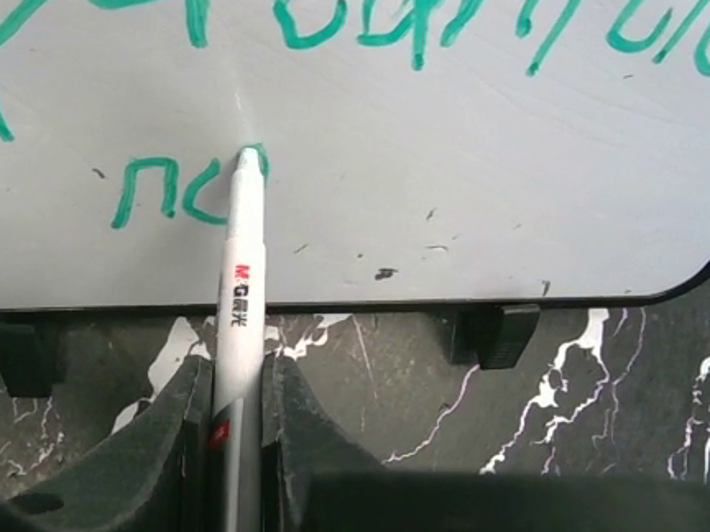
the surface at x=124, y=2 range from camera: 13.8 centimetres.
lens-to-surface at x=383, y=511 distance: 3.3 centimetres.
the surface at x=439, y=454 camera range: 26.4 centimetres.
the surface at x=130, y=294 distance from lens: 20.8 centimetres.
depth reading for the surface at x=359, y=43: 15.6 centimetres.
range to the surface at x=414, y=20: 15.5 centimetres.
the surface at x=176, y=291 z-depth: 21.1 centimetres.
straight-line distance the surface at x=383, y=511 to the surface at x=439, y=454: 24.1 centimetres.
